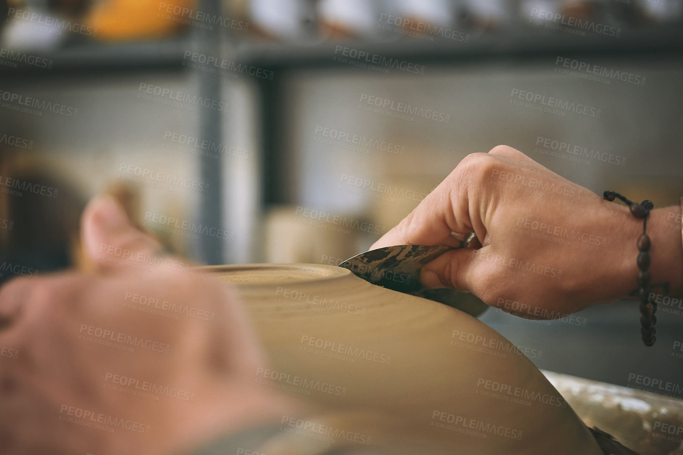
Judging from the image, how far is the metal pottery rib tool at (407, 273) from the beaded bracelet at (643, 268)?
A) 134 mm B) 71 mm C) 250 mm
A
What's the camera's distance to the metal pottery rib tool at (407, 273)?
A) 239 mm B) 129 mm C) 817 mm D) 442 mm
D
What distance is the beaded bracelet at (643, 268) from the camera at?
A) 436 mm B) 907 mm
A
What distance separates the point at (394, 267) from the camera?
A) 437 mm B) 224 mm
A
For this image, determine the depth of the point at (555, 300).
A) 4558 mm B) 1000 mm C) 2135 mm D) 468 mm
D
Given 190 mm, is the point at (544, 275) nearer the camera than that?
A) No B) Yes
A
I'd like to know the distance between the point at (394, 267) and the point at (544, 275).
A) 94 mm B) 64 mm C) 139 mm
A
